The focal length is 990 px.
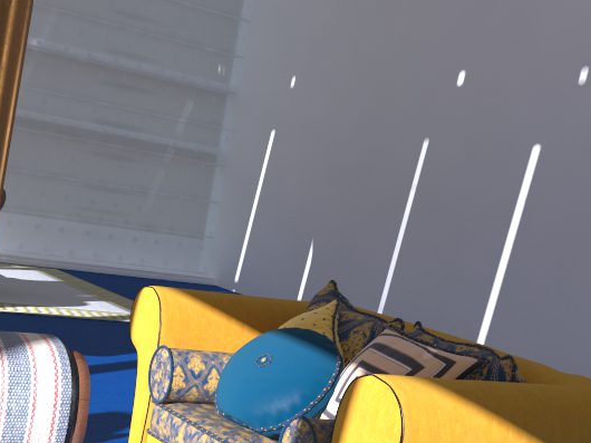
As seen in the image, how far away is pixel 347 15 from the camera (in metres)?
11.6

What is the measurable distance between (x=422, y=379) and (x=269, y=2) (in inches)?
433

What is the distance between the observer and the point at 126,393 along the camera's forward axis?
578 cm

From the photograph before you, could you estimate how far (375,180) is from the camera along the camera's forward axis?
10.8m

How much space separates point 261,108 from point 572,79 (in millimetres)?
5192

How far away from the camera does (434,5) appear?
10.3 meters

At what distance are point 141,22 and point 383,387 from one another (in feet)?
35.2

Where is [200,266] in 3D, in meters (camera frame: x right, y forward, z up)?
(-1.30, 13.51, -0.61)

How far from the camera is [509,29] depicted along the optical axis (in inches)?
370

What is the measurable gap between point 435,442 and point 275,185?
32.6ft

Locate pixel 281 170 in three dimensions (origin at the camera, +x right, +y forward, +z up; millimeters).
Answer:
(-175, 12373, 642)

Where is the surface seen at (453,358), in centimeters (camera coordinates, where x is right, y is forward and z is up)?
(50, 316, -44)

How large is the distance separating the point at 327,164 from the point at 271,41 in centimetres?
231

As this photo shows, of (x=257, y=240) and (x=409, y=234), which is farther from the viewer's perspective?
(x=257, y=240)

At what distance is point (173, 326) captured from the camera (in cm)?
385

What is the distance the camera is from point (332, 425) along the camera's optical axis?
2.88 meters

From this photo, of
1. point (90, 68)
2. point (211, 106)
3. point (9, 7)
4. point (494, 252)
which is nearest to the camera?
point (9, 7)

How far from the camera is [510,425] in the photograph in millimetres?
2732

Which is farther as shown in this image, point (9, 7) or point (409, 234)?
point (409, 234)

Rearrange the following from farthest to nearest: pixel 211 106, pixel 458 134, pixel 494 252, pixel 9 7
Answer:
pixel 211 106, pixel 458 134, pixel 494 252, pixel 9 7

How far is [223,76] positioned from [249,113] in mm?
648

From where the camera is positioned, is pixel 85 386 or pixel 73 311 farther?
pixel 73 311

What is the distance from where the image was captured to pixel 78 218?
41.0 feet
